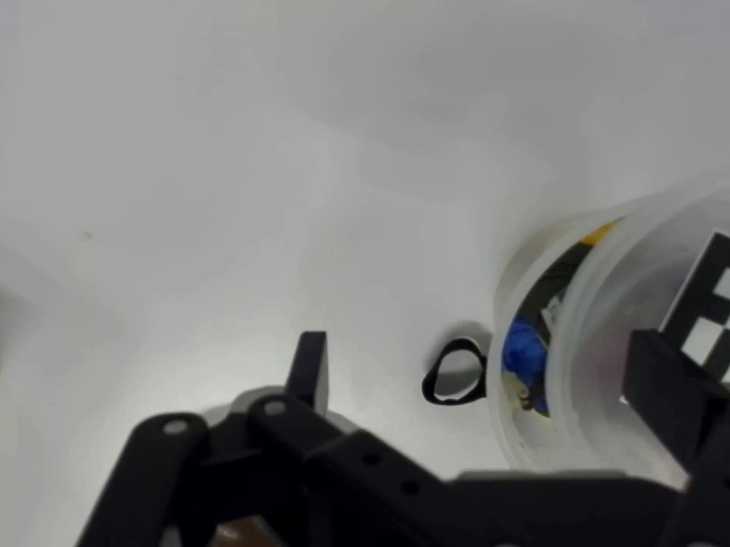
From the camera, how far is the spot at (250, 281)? 9.8 in.
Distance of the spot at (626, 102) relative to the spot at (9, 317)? Somewhere around 11.3 in.
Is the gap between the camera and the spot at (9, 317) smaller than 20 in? yes
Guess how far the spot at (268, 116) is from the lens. Looks like 9.2 in.
